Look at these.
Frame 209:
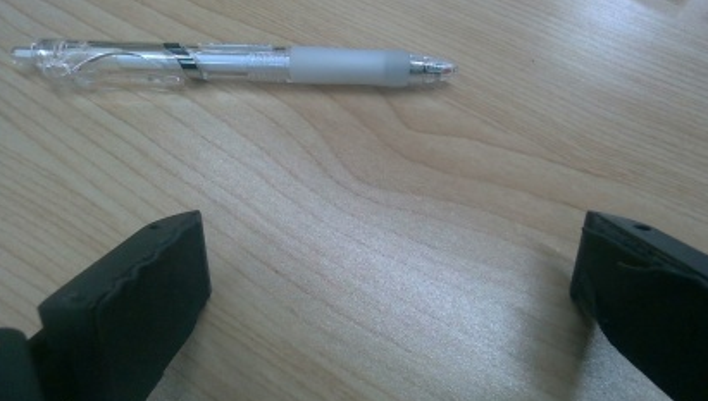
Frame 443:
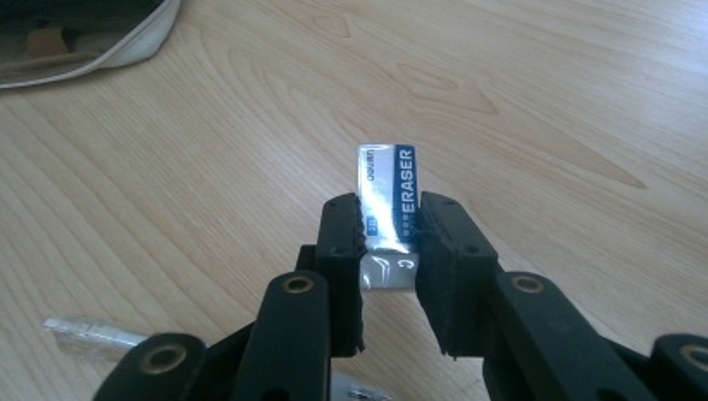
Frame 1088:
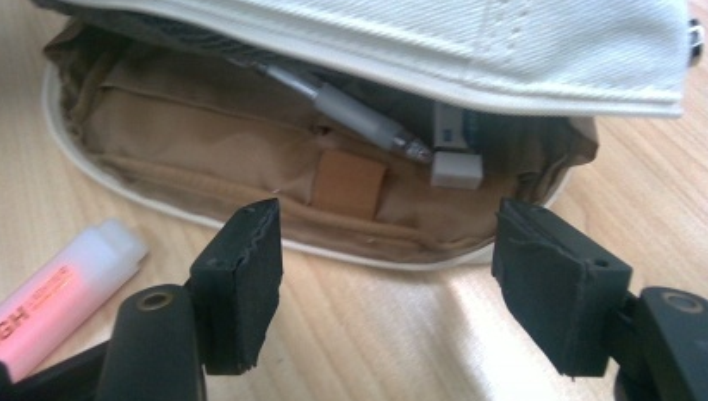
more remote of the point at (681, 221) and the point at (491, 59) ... The point at (681, 221).
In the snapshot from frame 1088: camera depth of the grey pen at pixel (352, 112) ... 15.6 centimetres.
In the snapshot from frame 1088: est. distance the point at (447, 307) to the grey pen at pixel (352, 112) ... 8.5 centimetres.
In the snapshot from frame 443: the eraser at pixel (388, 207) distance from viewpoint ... 9.2 centimetres.
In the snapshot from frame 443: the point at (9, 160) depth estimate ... 21.2 centimetres.
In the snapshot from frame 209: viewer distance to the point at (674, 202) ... 10.8 centimetres.
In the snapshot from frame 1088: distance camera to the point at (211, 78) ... 17.6 centimetres.
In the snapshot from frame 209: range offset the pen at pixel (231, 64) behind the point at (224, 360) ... 3.2 centimetres.
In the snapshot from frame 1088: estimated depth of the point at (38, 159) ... 17.4 centimetres.
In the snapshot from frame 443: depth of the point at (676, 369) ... 5.2 centimetres.
